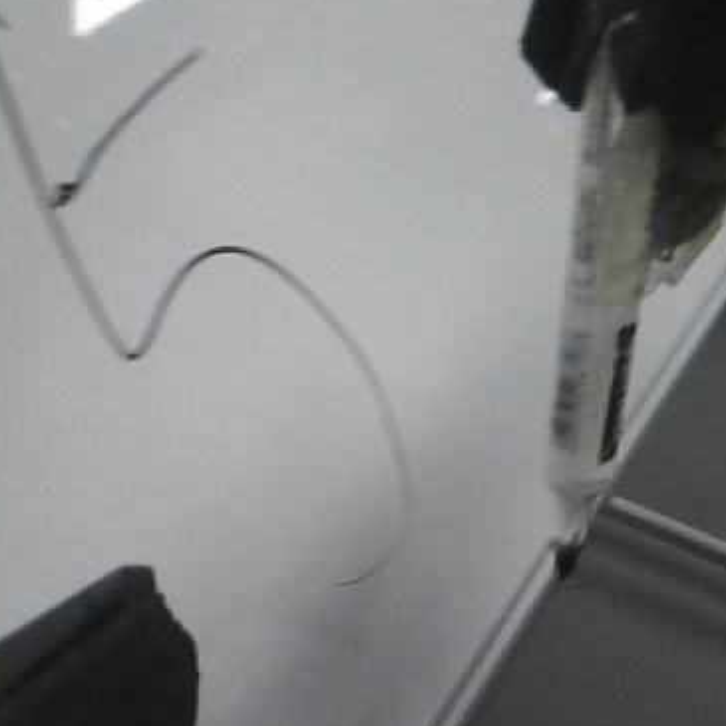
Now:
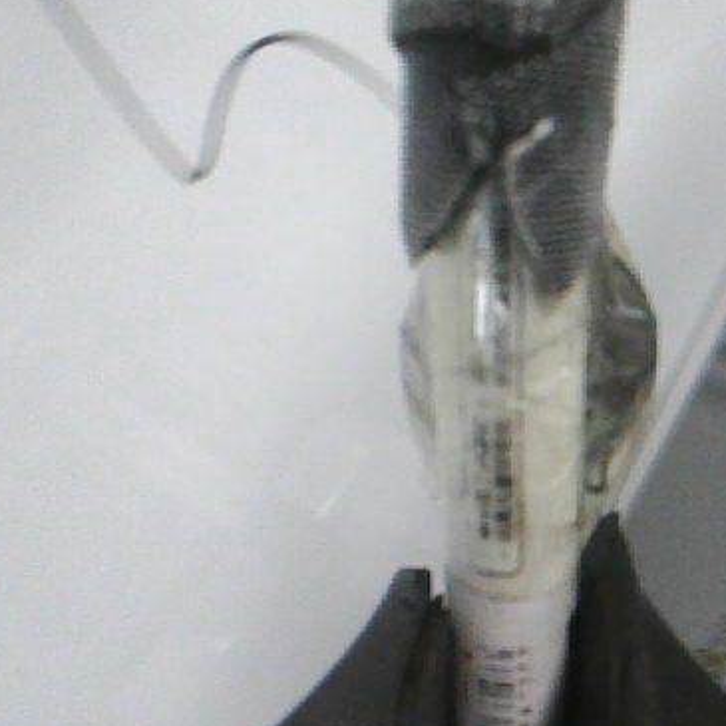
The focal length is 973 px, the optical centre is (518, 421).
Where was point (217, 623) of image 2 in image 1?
out of view
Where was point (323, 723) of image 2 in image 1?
on the gripper
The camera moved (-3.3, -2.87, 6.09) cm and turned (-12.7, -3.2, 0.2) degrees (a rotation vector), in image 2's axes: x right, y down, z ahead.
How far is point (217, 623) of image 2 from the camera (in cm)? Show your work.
In image 1: out of view, so can't triangulate
Estimated depth ≈ 32.6 cm
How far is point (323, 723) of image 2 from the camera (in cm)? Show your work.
In image 1: it moves with the camera, so can't triangulate
Estimated depth ≈ 8.5 cm
